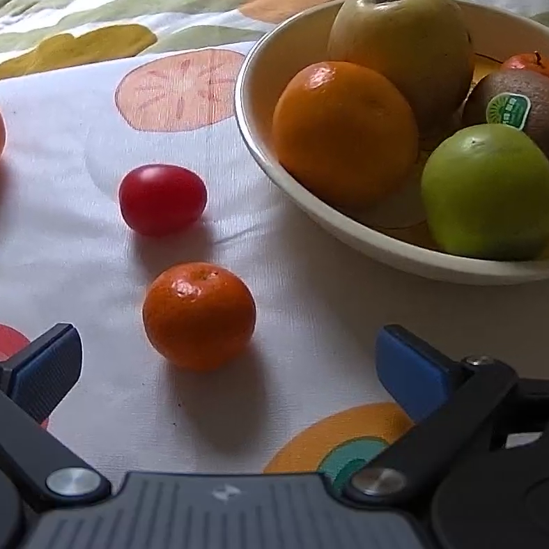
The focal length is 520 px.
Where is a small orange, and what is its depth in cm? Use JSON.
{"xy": [198, 315], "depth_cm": 15.9}
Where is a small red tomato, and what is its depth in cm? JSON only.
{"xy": [163, 200], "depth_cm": 20.6}
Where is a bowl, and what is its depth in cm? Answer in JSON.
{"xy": [357, 233], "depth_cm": 16.2}
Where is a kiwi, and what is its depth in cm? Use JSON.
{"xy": [527, 122], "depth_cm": 17.6}
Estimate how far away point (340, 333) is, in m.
0.177
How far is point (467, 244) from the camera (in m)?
0.158
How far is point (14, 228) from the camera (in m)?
0.230
